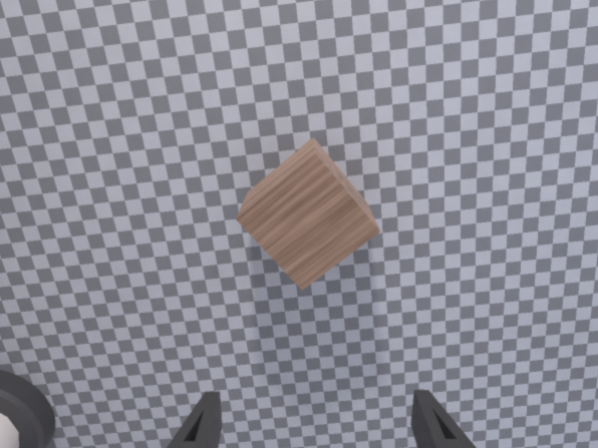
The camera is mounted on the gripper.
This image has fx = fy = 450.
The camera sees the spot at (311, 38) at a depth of 26.8 cm.
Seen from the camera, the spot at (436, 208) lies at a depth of 30.2 cm.
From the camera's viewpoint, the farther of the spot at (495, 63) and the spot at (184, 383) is the spot at (184, 383).
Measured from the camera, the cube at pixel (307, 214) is 24.5 cm away.
